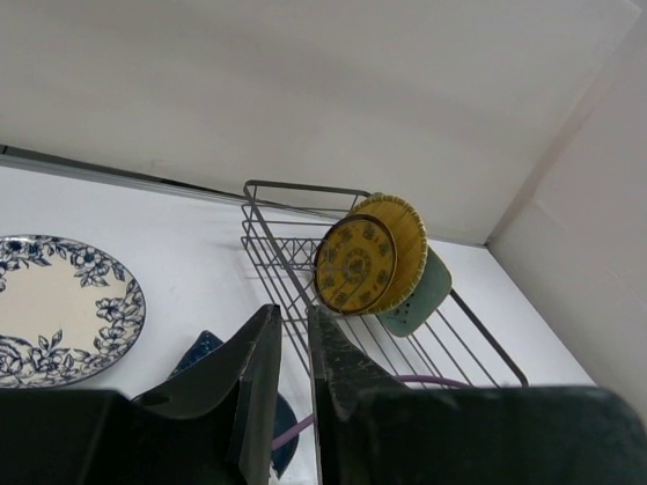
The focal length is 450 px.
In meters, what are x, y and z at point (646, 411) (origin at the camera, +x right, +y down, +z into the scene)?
(0.561, 0.294, 0.783)

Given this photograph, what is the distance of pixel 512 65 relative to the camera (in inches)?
33.07

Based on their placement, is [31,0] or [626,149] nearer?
[31,0]

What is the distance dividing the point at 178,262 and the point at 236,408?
579 millimetres

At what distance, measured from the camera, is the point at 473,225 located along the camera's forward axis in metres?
1.087

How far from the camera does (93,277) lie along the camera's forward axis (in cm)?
53.1

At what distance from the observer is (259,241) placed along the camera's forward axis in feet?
2.406

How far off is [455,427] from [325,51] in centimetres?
75.1

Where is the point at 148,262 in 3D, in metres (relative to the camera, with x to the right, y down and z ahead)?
(-0.235, 0.027, 0.601)

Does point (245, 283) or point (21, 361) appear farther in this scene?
point (245, 283)

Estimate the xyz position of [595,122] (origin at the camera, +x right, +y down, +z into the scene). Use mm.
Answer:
(551, -243, 937)

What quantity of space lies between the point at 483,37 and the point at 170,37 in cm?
51.1

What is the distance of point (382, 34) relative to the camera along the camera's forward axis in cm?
72.7

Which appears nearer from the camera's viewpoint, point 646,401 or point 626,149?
point 646,401

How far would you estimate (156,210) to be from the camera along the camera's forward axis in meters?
0.691

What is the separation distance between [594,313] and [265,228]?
26.65 inches

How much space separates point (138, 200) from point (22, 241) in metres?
0.196

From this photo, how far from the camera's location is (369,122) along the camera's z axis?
822mm

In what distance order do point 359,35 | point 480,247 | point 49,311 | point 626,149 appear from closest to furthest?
point 49,311 → point 359,35 → point 626,149 → point 480,247

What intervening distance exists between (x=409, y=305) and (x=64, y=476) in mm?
609

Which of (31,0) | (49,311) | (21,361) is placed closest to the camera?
(21,361)

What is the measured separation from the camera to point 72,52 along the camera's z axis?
1.995 ft

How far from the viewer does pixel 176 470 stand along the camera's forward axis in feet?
0.173
